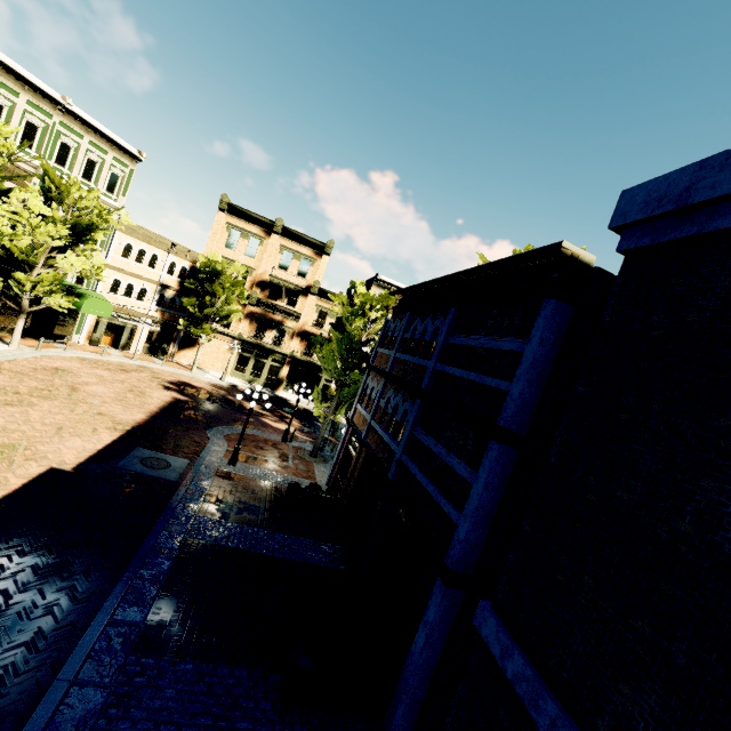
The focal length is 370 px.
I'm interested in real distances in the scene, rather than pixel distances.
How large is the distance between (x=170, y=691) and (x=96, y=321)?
93.6 feet

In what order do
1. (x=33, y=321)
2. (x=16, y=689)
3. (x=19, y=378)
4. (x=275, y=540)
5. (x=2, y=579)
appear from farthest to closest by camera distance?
1. (x=33, y=321)
2. (x=19, y=378)
3. (x=275, y=540)
4. (x=2, y=579)
5. (x=16, y=689)

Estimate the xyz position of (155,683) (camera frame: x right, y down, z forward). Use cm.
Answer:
(-363, 551, 634)

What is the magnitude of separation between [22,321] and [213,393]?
446 inches

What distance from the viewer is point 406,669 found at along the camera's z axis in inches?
276

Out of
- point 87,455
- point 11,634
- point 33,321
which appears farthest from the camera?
point 33,321

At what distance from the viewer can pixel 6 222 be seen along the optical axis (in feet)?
49.2

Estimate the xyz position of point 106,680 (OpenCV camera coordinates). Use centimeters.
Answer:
(-433, 527, 612)

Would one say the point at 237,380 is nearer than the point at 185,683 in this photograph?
No

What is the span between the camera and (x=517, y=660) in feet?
16.3

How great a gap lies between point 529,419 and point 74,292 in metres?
27.0

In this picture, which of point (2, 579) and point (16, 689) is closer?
point (16, 689)

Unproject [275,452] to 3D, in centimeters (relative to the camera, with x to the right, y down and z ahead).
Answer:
(-475, 463, 1938)

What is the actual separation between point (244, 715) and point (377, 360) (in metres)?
12.5

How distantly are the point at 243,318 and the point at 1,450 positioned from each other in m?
23.9

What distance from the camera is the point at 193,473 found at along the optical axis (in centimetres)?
1401

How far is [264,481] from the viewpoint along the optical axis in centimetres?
1559

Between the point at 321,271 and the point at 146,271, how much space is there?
14615mm

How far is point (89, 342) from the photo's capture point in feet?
90.3

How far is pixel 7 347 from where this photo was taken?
803 inches

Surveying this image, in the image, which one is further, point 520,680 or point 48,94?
point 48,94

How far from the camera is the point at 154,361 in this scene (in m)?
30.0

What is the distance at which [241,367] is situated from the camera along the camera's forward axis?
3491cm
